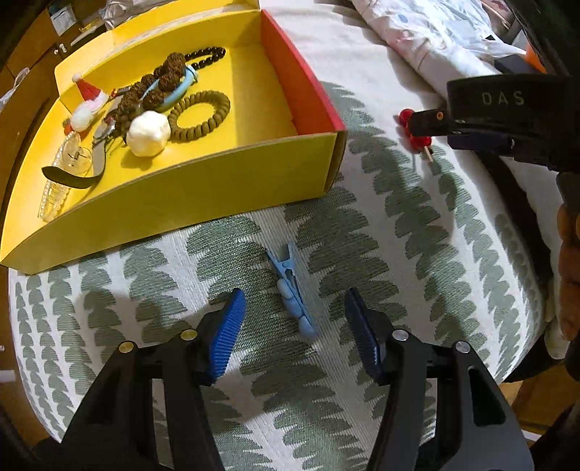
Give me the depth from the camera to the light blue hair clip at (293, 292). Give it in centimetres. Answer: 12
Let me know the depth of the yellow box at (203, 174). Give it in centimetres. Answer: 9
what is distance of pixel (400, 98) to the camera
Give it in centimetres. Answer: 19
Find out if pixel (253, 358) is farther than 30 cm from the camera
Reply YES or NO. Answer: NO.
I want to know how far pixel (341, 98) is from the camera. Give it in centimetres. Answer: 17
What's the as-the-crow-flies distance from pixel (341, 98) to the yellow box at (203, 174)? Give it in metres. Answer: 0.15
